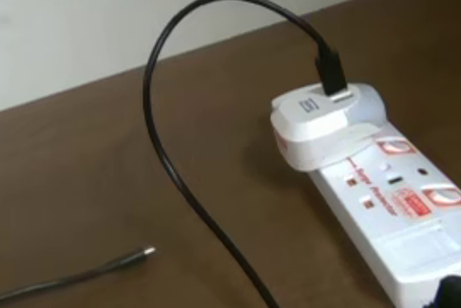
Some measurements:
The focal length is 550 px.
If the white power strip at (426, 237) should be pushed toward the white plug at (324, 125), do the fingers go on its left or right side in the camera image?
Right.
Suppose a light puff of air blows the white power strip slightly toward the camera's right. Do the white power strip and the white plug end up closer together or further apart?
Further apart.
